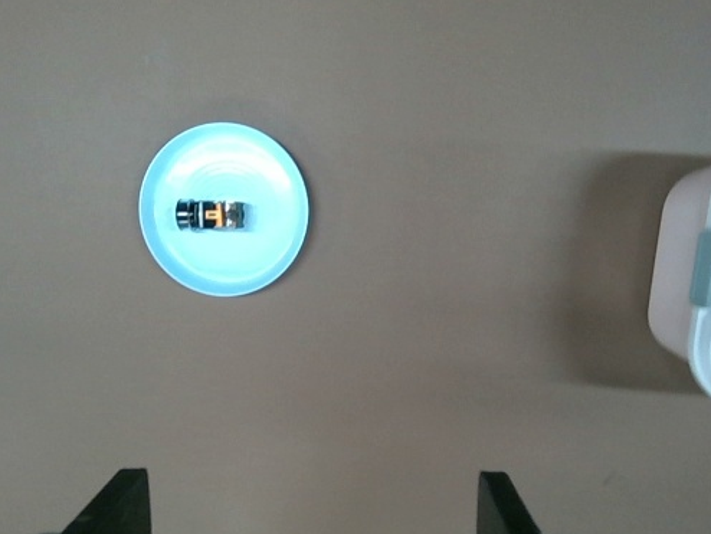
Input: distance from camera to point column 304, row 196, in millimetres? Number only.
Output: 598
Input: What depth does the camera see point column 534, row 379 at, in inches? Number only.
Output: 24
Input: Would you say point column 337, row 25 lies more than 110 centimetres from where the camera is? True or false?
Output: false
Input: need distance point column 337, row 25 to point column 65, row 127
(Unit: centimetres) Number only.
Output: 32
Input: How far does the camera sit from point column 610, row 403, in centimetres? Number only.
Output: 62
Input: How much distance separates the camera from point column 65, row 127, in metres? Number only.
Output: 0.61
